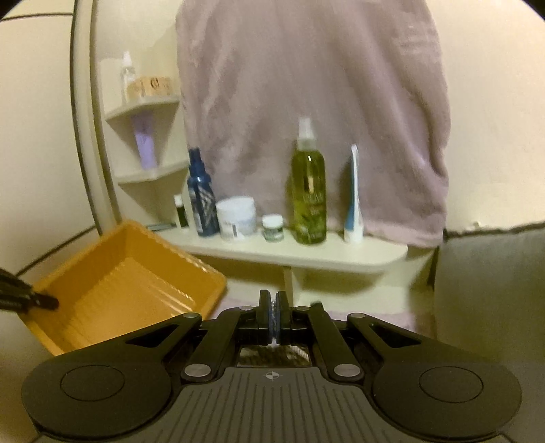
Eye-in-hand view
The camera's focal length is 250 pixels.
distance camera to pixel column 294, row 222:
38.7 cm
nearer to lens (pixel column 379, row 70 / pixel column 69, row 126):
pixel column 379, row 70
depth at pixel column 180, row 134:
44.6 cm
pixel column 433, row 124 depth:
28.1 cm
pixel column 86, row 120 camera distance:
46.7 cm
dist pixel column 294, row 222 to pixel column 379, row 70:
26.4 cm
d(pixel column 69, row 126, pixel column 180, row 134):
35.6 cm
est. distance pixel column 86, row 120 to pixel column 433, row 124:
73.8 cm
